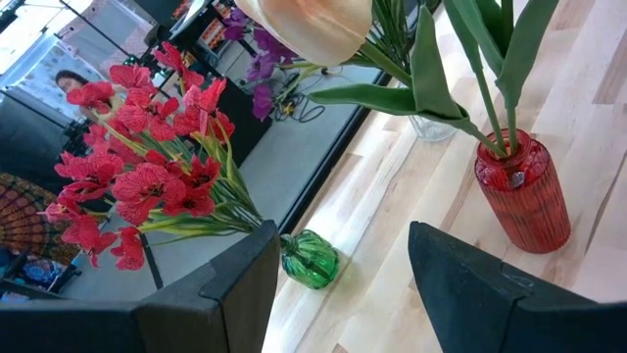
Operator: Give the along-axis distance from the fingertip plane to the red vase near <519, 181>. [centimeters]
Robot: Approx. 12 centimetres
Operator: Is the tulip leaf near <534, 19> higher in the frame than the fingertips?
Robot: Yes
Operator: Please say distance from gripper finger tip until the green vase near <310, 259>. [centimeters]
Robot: Approx. 31 centimetres
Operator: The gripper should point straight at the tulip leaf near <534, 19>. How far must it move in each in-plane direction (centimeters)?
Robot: Right by 9 centimetres, then up by 7 centimetres
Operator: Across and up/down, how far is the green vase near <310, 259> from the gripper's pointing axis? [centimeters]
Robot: Left by 2 centimetres, then down by 18 centimetres
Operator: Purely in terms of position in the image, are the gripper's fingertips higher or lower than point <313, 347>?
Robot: Higher
